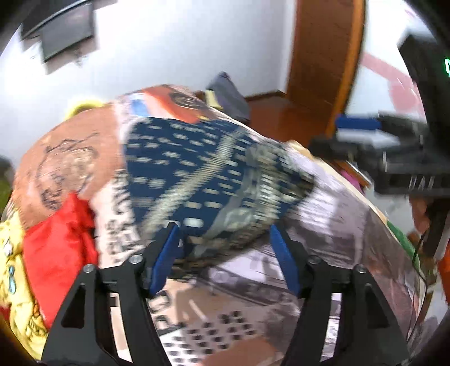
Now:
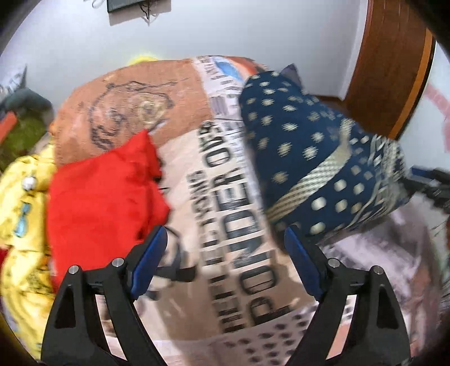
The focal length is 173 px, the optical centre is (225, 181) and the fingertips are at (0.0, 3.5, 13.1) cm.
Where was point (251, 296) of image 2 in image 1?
[153, 314]
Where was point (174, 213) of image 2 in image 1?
[102, 256]
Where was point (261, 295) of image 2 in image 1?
[159, 313]
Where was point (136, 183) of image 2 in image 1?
[73, 239]
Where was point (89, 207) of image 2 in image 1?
[52, 262]
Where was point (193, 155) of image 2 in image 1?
[109, 205]
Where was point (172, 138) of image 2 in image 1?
[98, 190]
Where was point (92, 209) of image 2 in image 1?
[54, 263]
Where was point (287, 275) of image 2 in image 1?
[174, 298]
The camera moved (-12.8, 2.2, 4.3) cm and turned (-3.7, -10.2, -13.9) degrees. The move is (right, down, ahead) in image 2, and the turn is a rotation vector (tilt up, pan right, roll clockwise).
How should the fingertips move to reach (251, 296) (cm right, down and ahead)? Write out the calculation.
Same point in image 1: (153, 314)
Lens distortion: too large to triangulate
Depth ≈ 14.7 cm
Right of the camera ≈ 2.7 cm
Down from the camera ≈ 11.8 cm
Offset = (right, down, depth) - fingertips = (2.7, 11.8, 14.7) - (0.0, 3.5, 13.1) = (2.7, 8.3, 1.6) cm
Is that point where the fingertips would close? no
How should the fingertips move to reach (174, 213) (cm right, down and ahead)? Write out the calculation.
Same point in image 1: (102, 256)
Lens distortion: too large to triangulate
Depth ≈ 22.5 cm
Right of the camera ≈ -6.9 cm
Down from the camera ≈ 4.4 cm
Offset = (right, down, depth) - fingertips = (-6.9, 4.4, 22.5) - (0.0, 3.5, 13.1) = (-6.9, 0.9, 9.4) cm
Is that point where the fingertips would close? no
